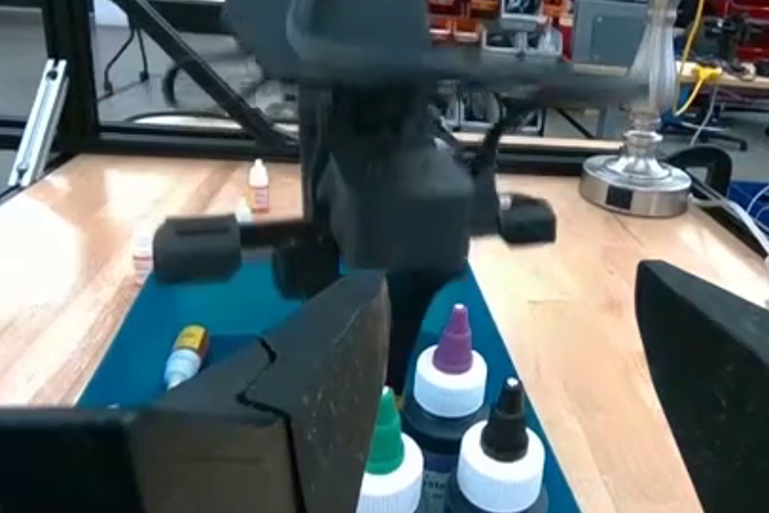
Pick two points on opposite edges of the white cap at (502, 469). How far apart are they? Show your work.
Real size ≈ 2.6 cm
Edge pixels: (460, 463), (542, 476)
Size in pixels = √((542 - 460)² + (476 - 463)²) = 83 px
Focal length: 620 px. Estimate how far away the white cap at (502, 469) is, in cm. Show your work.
Depth = focal length × real size / size in pixels = 620 × 2.6 / 83 = 19.4 cm
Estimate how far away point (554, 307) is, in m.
0.477
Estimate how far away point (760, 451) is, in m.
0.071
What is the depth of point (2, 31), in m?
4.471
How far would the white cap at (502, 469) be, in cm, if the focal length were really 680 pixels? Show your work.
Depth = focal length × real size / size in pixels = 680 × 2.6 / 83 = 21.3 cm
